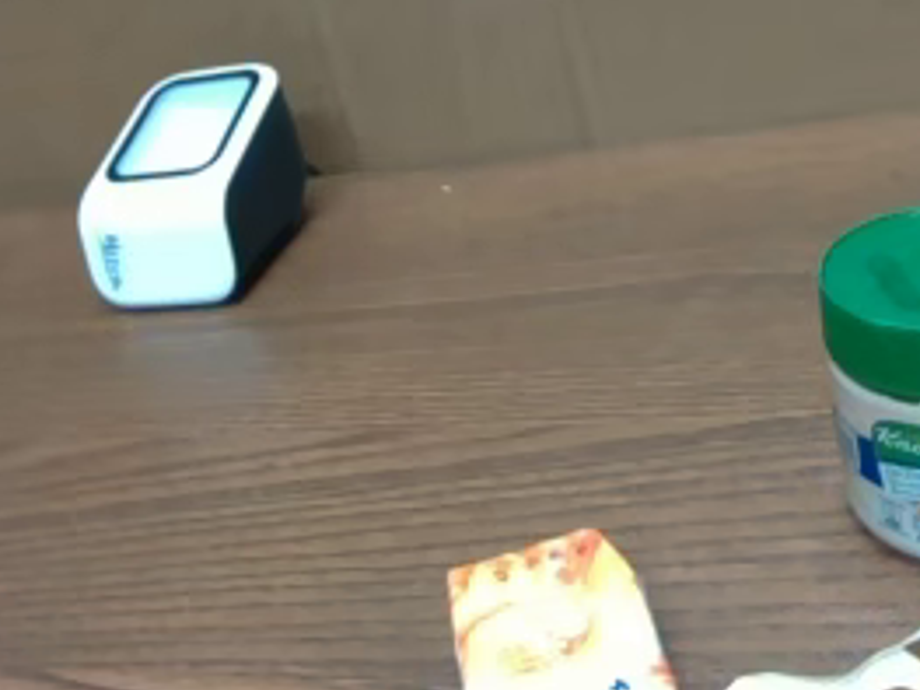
**Question:** If one sentence says the scanner is not left of centre and another says the scanner is not right of centre, which sentence is correct, the first or the second?
**Answer:** the second

**Question:** If you guide a person sharing the camera's view toward the scanner by clock directions, with 12 straight ahead, is it closer to 9 o'clock or 3 o'clock?
**Answer:** 9 o'clock

